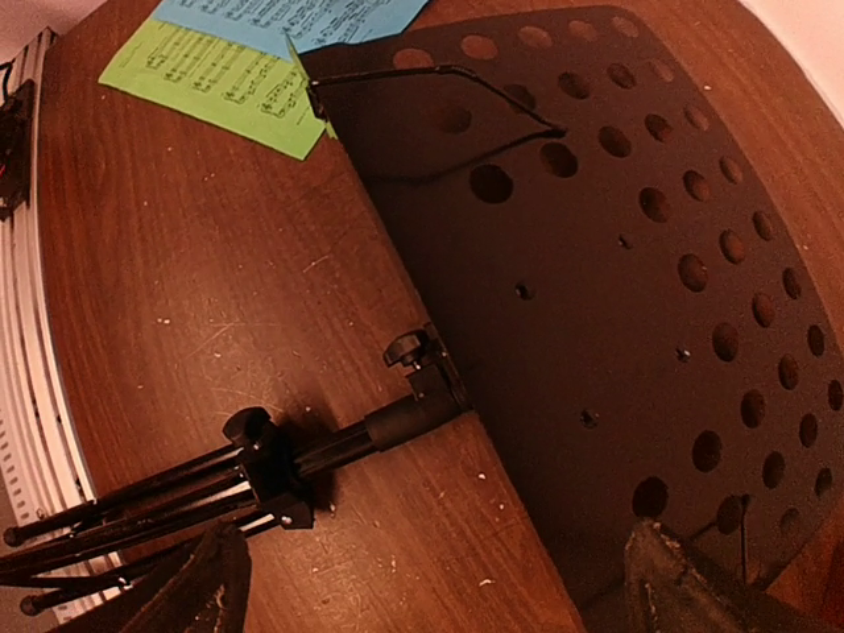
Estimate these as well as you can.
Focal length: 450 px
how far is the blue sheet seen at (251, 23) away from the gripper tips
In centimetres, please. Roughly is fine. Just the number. 42
